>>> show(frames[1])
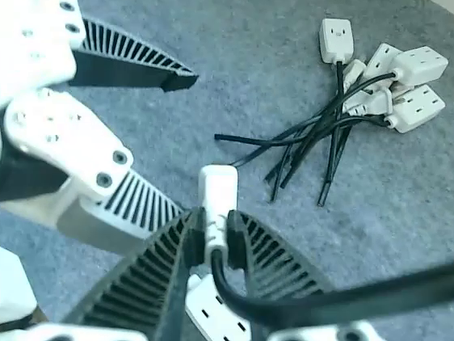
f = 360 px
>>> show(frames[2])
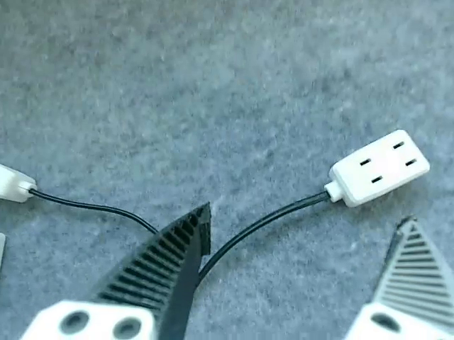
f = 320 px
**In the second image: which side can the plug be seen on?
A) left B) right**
B

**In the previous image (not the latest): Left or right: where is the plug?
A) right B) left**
A

